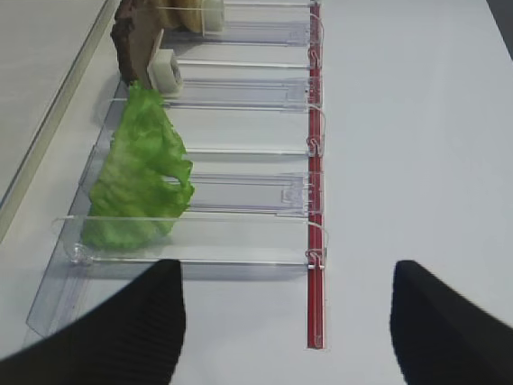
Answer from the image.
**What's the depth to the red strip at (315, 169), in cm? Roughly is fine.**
about 37 centimeters

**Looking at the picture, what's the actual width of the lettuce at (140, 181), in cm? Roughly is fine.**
about 6 centimeters

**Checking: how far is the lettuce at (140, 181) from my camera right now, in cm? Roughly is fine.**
about 29 centimeters

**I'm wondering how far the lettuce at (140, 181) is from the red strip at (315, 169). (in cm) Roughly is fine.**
about 14 centimeters

